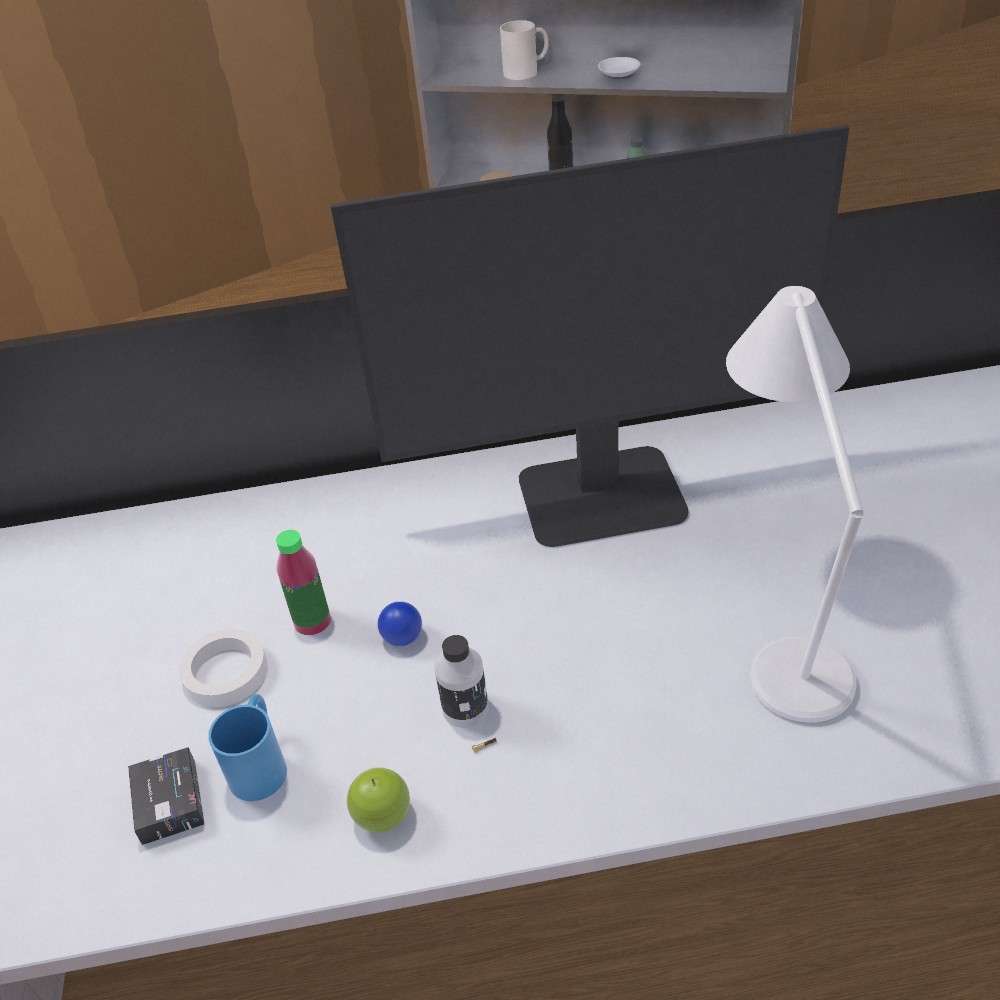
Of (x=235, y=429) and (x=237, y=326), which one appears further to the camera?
(x=235, y=429)

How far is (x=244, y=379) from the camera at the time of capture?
1.540 metres

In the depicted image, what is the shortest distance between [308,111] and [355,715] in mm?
2531

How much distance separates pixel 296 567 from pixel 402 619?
14.6cm

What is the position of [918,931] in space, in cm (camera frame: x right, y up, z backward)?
(68.8, -70.9, -178.0)

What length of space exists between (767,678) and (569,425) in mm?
424

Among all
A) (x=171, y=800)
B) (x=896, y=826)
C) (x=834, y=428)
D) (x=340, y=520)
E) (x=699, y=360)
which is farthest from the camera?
(x=896, y=826)

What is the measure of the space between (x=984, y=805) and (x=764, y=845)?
0.405 meters

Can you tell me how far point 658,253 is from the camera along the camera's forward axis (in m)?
1.310

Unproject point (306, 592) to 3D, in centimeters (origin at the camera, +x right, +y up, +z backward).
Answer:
(-24.3, -11.6, -136.2)

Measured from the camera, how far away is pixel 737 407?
1.720 m

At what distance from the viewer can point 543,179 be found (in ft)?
4.008

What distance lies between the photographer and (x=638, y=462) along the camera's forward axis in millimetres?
1600

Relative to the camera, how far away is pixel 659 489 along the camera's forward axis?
155.3cm

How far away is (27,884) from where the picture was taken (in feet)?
3.866

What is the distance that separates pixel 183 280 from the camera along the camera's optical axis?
3.435m

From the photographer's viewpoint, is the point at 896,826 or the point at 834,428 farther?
the point at 896,826
